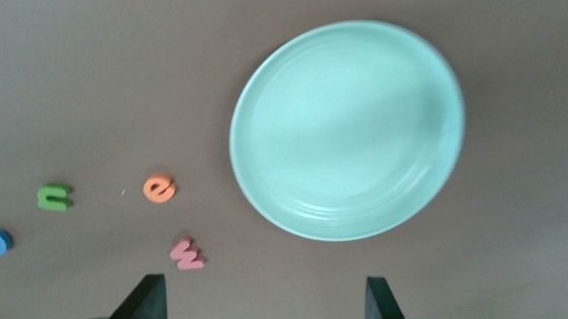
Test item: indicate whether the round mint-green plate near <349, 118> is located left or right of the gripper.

Right

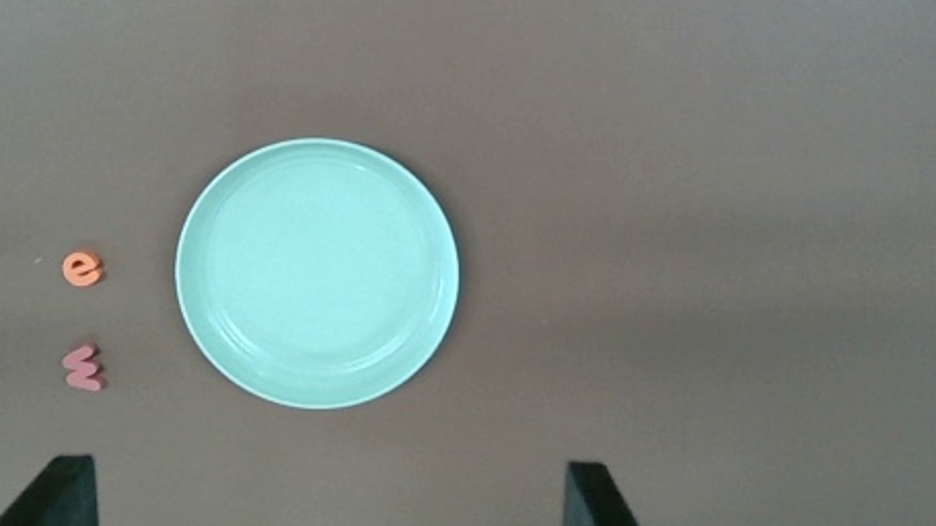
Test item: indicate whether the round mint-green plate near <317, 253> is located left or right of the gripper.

Left

